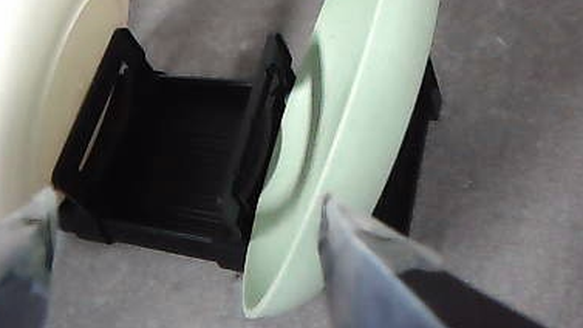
the pale green plate located at [351, 101] left-right relation to gripper	Right.
the pale green plate located at [351, 101] camera range	0.21 meters.
